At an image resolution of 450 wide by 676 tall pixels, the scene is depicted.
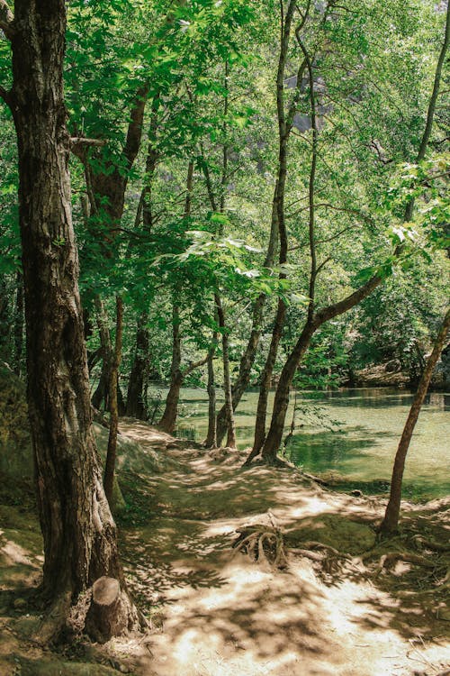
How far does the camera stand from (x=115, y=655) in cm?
362

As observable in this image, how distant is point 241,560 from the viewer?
576 centimetres

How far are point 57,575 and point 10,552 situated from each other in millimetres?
1077

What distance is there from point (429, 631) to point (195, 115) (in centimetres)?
665

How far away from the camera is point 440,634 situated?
4824 millimetres

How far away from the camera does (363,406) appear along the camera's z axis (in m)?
28.9

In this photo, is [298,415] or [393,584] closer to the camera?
[393,584]

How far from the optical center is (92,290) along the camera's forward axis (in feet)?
16.2

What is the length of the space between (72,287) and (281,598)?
12.5ft

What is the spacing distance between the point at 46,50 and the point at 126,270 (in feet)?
6.76

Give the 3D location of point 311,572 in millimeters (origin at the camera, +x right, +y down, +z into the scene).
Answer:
(1038, 2801, 5781)

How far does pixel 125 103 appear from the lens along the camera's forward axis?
5703mm

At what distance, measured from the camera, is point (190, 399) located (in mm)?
33875

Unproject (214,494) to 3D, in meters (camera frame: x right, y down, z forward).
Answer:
(-0.20, 3.00, 9.29)

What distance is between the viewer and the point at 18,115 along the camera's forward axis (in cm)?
362

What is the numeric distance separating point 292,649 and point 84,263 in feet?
14.2

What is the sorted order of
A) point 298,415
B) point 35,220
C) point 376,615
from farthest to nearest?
1. point 298,415
2. point 376,615
3. point 35,220

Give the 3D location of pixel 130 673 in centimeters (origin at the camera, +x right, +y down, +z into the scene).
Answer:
(-68, 240, 346)

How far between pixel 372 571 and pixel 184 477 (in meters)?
5.67

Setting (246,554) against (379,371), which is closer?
(246,554)

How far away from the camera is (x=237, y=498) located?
863cm

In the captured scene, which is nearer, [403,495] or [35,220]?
[35,220]

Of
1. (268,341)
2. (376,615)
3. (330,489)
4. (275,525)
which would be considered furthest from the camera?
(268,341)
